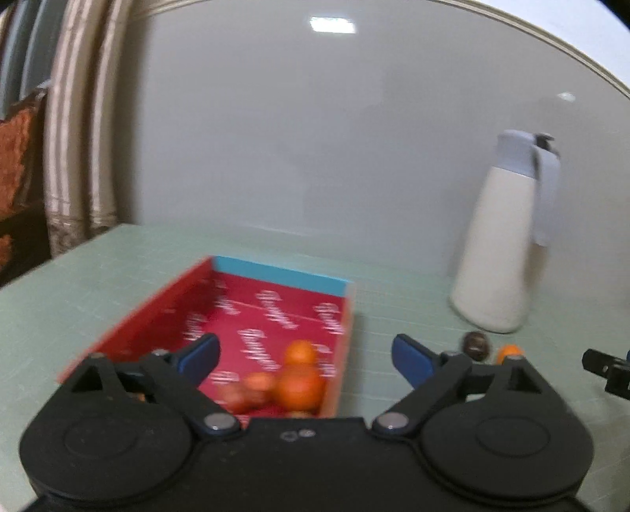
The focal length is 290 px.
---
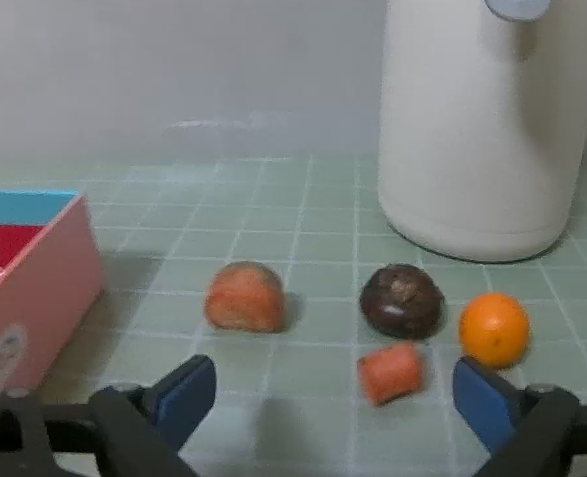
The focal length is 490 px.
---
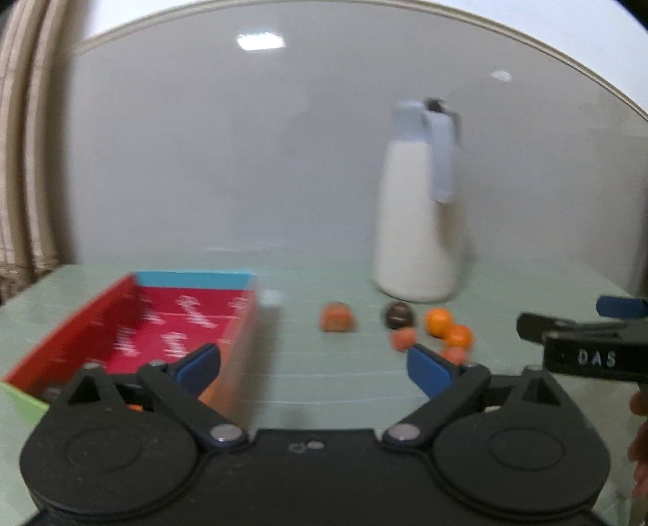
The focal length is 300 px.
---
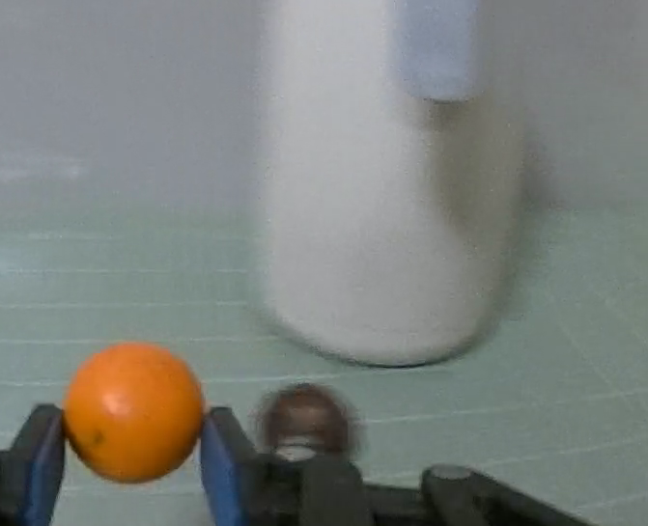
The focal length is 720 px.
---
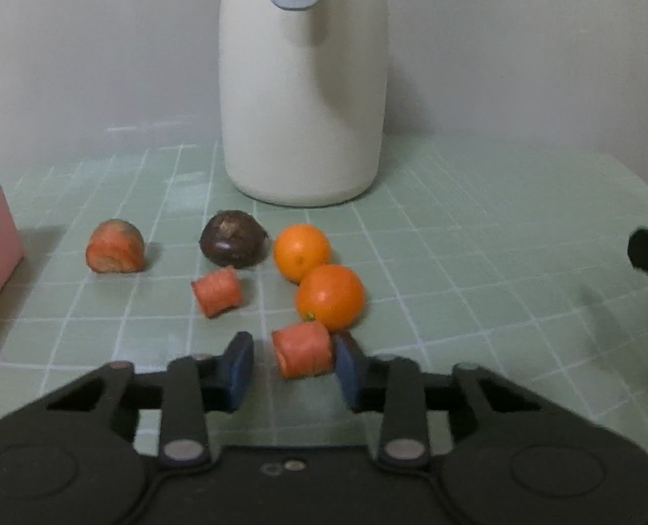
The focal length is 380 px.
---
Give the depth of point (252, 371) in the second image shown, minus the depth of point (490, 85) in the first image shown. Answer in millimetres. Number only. -169
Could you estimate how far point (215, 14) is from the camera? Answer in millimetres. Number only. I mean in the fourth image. 443
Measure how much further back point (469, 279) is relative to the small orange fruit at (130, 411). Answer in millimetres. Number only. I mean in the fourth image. 196
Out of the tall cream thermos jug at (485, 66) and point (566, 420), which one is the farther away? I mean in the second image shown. tall cream thermos jug at (485, 66)
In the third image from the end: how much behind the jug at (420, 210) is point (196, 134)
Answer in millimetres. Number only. 148
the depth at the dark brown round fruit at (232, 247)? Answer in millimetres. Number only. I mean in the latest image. 205
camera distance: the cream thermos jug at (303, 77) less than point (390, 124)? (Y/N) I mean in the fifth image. Y.
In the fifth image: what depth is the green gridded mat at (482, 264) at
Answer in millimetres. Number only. 227
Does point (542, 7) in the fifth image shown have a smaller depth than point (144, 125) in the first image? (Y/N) Y.
